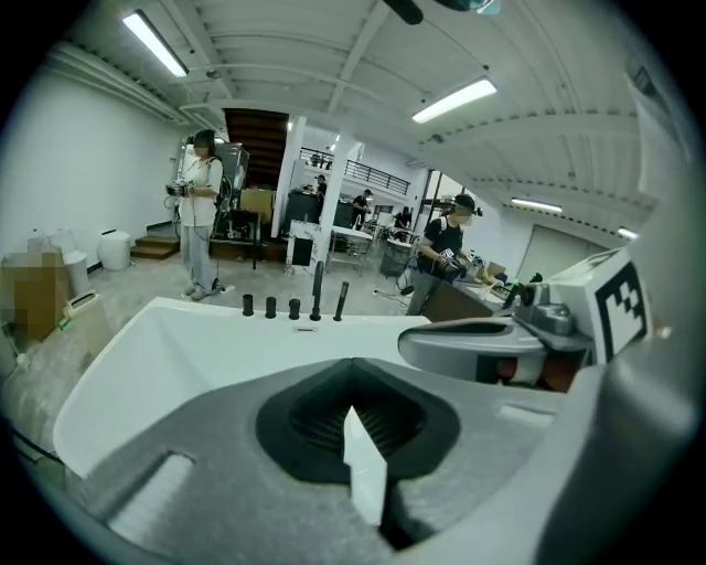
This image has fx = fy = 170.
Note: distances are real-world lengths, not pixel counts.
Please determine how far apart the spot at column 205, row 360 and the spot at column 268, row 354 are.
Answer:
About 0.32 m
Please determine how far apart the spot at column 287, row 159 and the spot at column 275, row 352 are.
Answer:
About 3.18 m
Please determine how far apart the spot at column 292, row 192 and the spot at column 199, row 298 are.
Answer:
About 2.28 m
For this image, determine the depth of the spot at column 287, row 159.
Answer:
About 2.47 m
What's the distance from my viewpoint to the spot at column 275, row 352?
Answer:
About 0.70 m
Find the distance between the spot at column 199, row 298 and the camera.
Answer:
About 1.39 m
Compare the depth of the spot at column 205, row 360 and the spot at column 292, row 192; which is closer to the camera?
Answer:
The spot at column 205, row 360
